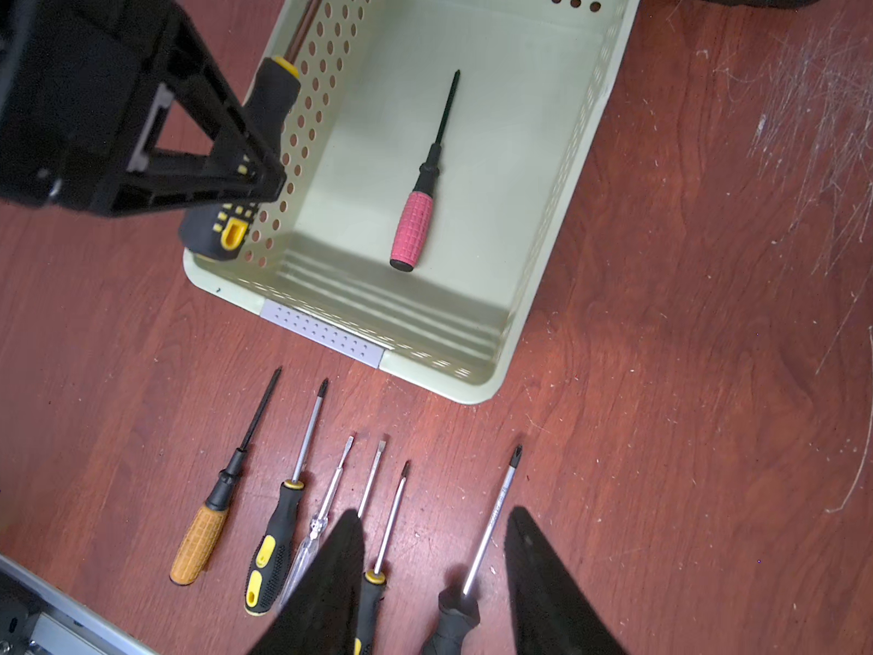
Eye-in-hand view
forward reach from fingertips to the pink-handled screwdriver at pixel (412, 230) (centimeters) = 21.1
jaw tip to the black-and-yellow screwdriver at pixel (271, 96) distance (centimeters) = 18.4
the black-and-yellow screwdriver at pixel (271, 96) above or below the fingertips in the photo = above
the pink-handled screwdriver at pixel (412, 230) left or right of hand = left
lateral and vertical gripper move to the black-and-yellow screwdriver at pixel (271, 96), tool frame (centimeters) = left 7.5, up 9.8
